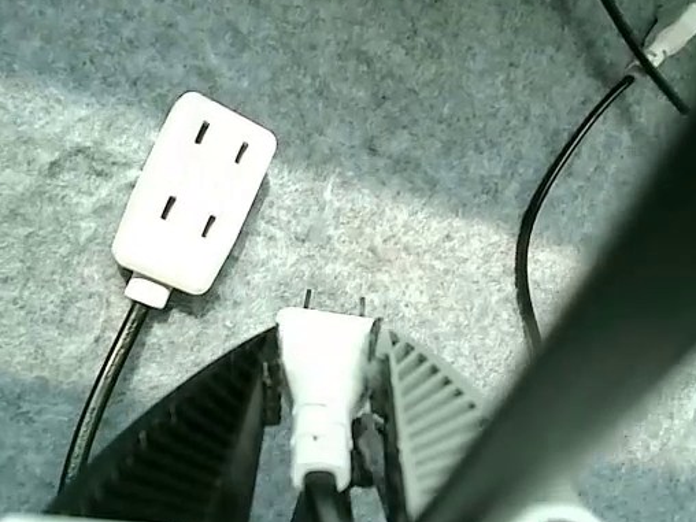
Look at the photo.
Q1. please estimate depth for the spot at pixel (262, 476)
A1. about 21.0 cm

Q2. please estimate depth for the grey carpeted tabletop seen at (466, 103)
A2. about 22.6 cm

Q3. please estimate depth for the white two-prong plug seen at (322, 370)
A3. about 12.9 cm

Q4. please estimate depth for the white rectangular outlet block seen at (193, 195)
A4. about 18.8 cm

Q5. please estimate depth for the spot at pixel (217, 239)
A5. about 19.2 cm

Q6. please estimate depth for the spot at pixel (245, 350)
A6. about 12.6 cm

